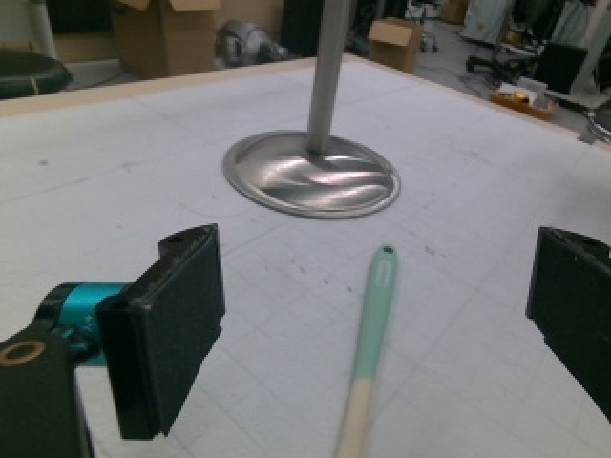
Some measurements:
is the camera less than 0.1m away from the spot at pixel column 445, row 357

no

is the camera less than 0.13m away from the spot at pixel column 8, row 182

no

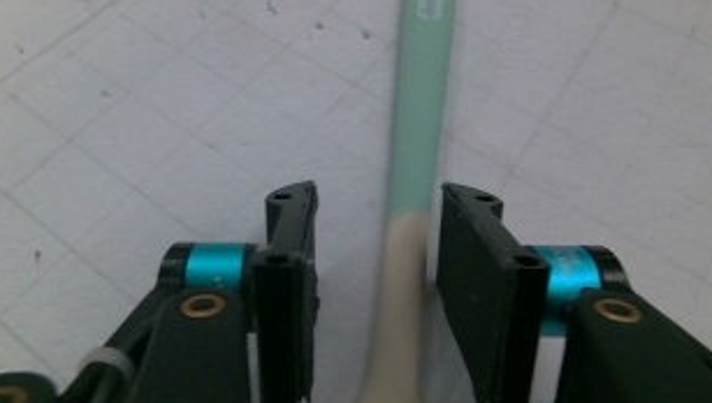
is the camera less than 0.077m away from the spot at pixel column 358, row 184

no

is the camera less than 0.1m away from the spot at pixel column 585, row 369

yes

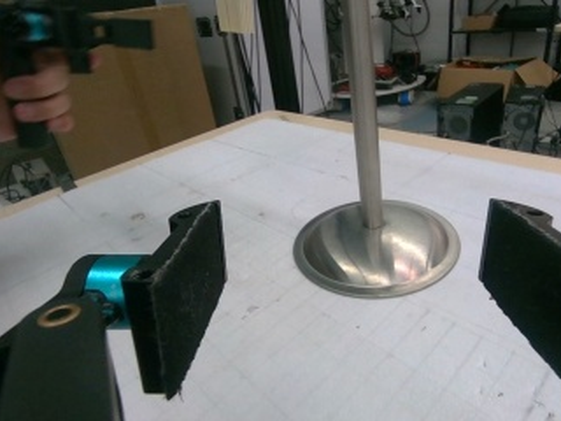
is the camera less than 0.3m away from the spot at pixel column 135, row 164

no

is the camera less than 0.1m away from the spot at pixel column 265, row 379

no

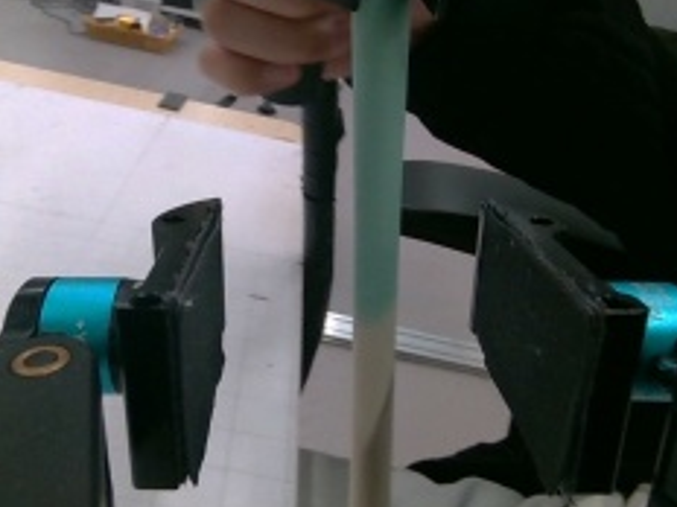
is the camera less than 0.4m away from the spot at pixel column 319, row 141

yes

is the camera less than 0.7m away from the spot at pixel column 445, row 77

yes

